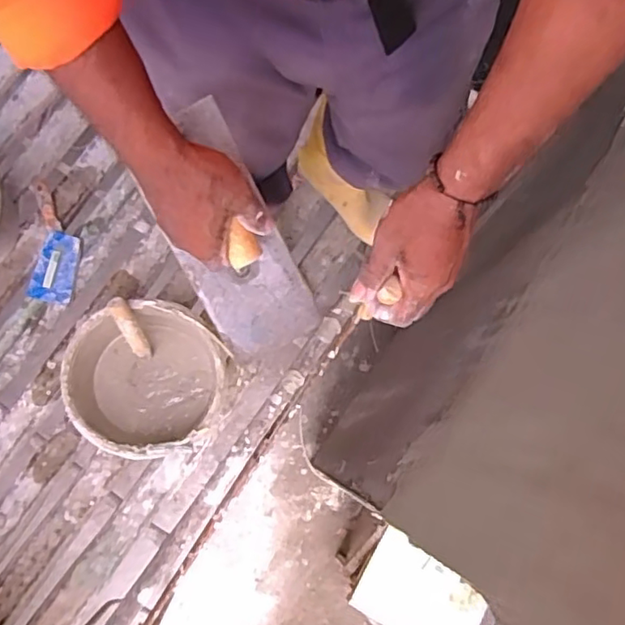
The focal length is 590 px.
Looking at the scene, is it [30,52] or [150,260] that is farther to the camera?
[150,260]

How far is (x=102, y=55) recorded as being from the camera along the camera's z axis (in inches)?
14.79

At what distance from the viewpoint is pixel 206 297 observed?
577mm

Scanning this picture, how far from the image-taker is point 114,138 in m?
0.407

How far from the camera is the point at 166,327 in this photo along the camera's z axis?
1.111 m

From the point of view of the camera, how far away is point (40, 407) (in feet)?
3.801

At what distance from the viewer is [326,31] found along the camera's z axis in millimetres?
510

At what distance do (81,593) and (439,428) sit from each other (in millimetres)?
766

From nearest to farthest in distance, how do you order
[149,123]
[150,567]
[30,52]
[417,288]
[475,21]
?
[30,52] < [149,123] < [417,288] < [475,21] < [150,567]

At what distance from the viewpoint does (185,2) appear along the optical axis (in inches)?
18.55

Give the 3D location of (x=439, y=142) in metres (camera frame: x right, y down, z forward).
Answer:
(0.165, -0.227, 0.807)

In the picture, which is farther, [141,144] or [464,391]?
[464,391]

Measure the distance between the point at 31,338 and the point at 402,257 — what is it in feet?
3.152

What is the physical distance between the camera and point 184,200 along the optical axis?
0.440m

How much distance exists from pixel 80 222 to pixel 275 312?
0.800 meters

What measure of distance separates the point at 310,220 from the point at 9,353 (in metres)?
0.692

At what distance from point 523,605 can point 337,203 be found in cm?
82.8

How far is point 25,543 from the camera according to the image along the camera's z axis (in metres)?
1.105

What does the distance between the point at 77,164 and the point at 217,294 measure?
0.844 metres

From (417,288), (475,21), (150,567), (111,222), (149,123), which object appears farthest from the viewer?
(111,222)

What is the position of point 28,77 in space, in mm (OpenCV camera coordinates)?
(-627, -518, 1255)

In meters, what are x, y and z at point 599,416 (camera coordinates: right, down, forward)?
(0.292, 0.107, 0.636)

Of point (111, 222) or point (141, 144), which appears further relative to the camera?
point (111, 222)
